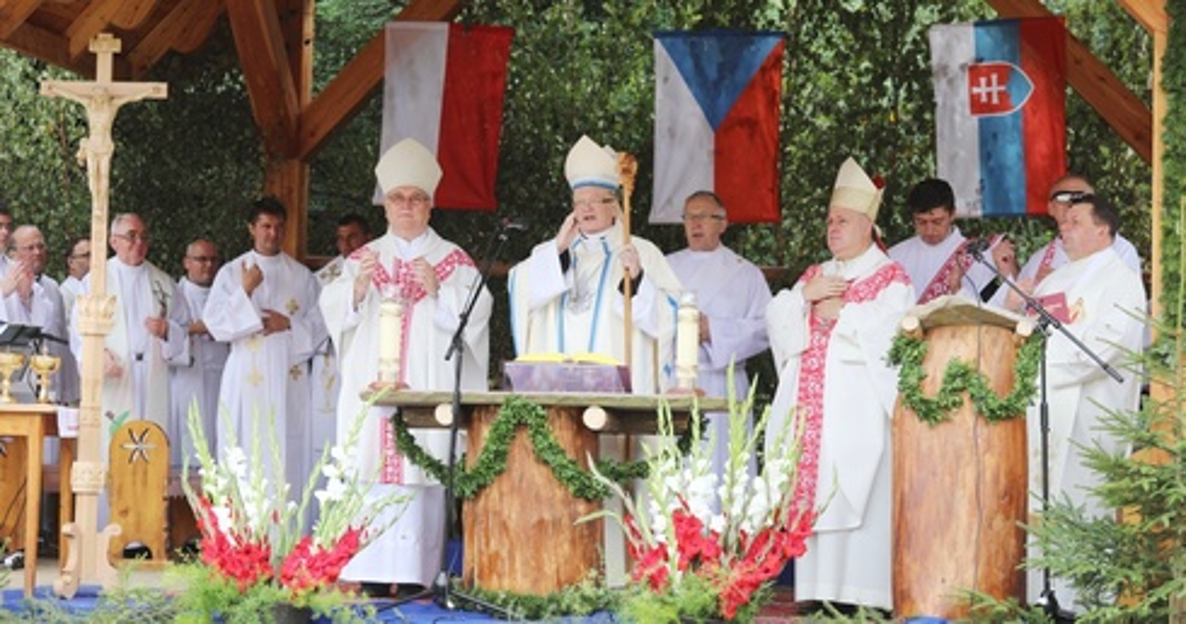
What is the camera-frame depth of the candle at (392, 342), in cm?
975.8
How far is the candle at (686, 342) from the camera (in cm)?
974.2
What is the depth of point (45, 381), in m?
10.625
